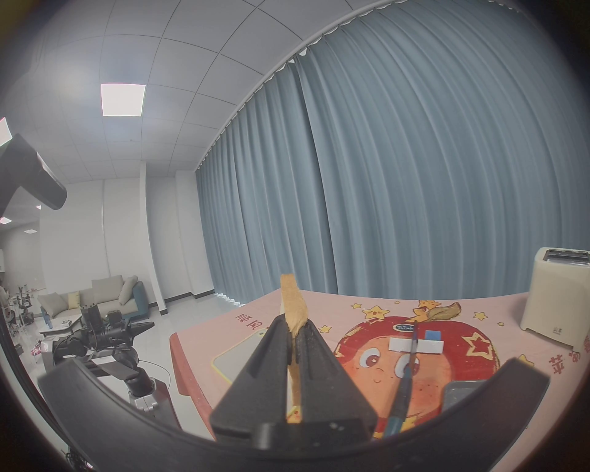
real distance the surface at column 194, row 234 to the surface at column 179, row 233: 0.42 metres
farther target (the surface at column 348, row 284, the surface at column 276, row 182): The surface at column 276, row 182
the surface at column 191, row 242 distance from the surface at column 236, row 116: 2.62 metres
